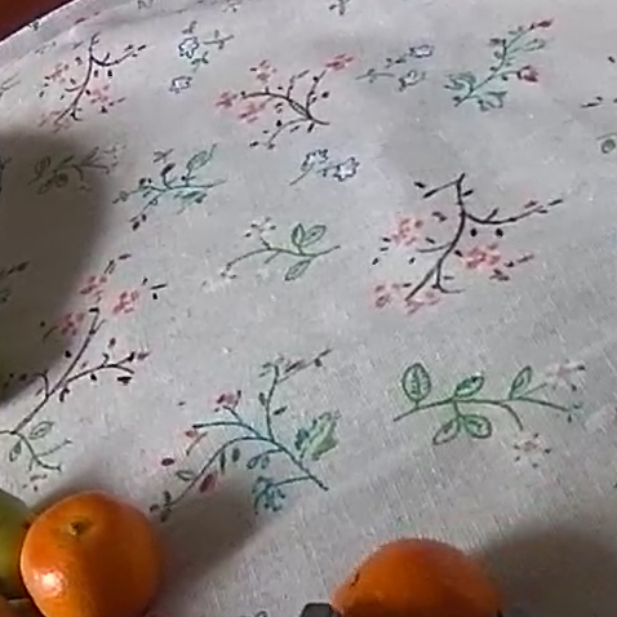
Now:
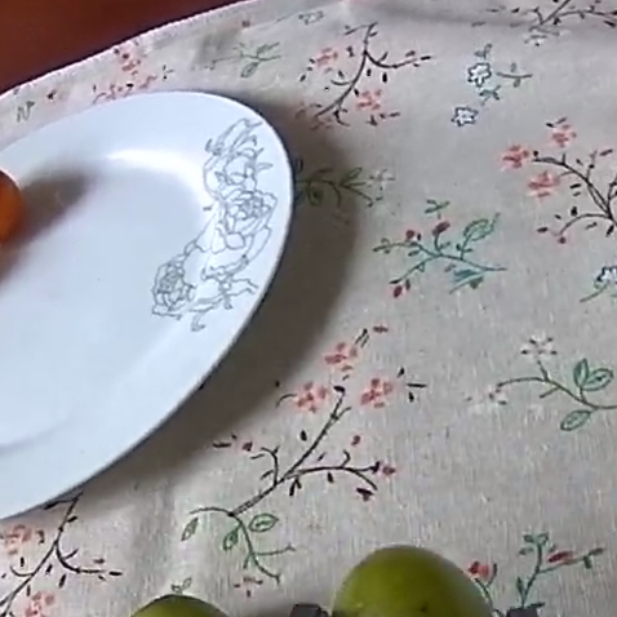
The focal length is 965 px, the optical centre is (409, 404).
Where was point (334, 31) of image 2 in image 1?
[64, 50]
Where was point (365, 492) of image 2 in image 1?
[125, 378]
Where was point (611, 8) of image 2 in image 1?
out of view
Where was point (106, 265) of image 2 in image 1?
out of view
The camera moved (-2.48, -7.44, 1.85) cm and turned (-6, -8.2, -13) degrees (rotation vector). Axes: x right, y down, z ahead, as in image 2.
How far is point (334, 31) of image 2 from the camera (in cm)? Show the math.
Same point in image 1: (64, 50)
Lens distortion: too large to triangulate
Depth ≈ 37.5 cm
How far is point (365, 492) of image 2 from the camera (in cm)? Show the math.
Same point in image 1: (125, 378)
Lens distortion: too large to triangulate
Depth ≈ 25.9 cm
